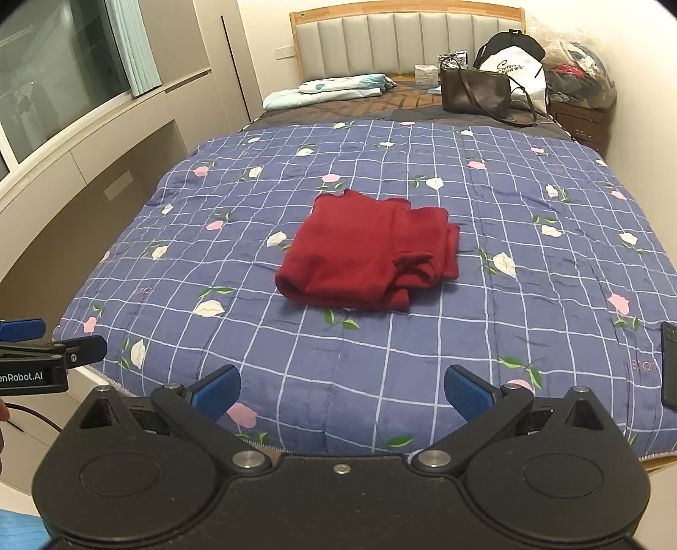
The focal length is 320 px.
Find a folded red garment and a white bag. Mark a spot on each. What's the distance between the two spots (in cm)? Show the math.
Folded red garment: at (372, 254), depth ~ 48.7 cm
White bag: at (518, 68), depth ~ 106.9 cm
Offset across the image ~ 131.7 cm
Depth offset = 106.9 - 48.7 = 58.2 cm
Straight-line distance = sqrt(offset across the image**2 + depth offset**2) = sqrt(131.7**2 + 58.2**2) = 144.0 cm
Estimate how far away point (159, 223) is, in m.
0.794
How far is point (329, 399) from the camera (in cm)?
39.8
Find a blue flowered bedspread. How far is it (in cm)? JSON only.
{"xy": [529, 237], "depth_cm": 53.3}
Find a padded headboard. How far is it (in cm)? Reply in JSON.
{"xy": [406, 42], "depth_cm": 148.6}
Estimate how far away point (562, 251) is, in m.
0.499
